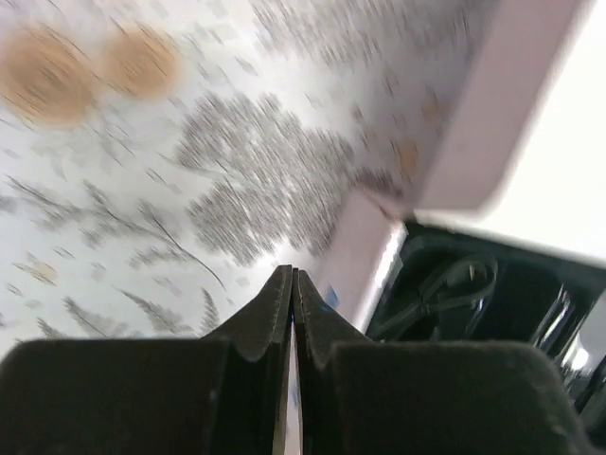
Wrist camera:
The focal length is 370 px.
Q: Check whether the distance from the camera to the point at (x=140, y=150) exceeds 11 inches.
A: No
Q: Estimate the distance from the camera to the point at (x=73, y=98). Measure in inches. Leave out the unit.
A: 6.5
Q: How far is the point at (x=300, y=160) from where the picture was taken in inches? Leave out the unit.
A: 7.7
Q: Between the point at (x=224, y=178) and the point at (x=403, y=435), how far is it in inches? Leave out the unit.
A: 6.8
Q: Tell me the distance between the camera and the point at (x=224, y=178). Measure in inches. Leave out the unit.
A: 7.5
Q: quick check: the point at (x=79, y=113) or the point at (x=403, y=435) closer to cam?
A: point at (x=403, y=435)
